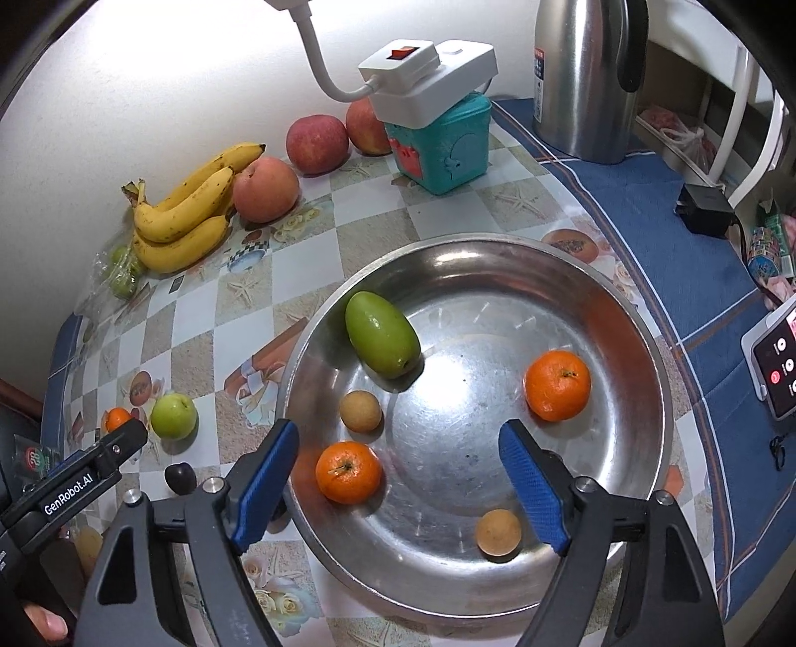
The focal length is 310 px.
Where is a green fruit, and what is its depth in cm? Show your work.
Position in the image: (382, 335)
Endpoints: (354, 295), (405, 372)
Size in pixels = sqrt((405 - 354)**2 + (372 - 295)**2) = 92 px
Physical size ~ 5.7 cm
Depth = focal length * physical size / size in pixels = 310 * 5.7 / 92 = 19.2 cm
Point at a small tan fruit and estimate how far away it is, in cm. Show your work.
Position in the image: (360, 412)
Endpoints: (339, 411), (381, 411)
Size in pixels = 381 - 339 = 42 px
Physical size ~ 2.5 cm
Depth = focal length * physical size / size in pixels = 310 * 2.5 / 42 = 18.5 cm
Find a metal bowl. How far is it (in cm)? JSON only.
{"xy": [487, 302], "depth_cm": 20.3}
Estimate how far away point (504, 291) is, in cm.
20.0
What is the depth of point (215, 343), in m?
0.243
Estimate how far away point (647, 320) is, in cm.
17.2
